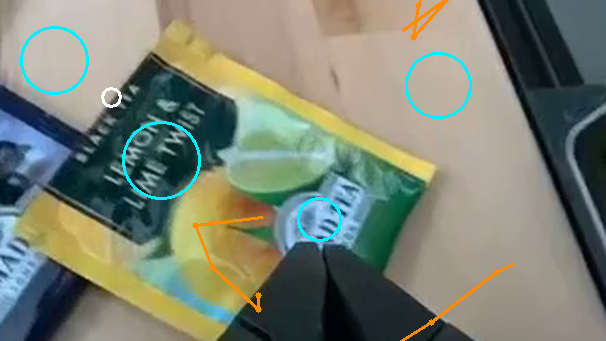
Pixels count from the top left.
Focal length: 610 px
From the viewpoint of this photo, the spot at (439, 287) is 14 centimeters away.
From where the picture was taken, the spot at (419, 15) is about 17 centimeters away.
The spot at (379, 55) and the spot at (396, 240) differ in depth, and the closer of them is the spot at (396, 240).
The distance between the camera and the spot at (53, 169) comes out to 13 centimeters.
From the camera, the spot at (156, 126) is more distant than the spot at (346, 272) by 5 centimeters.
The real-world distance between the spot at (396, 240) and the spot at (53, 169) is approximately 8 centimeters.
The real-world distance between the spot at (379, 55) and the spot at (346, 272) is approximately 9 centimeters.
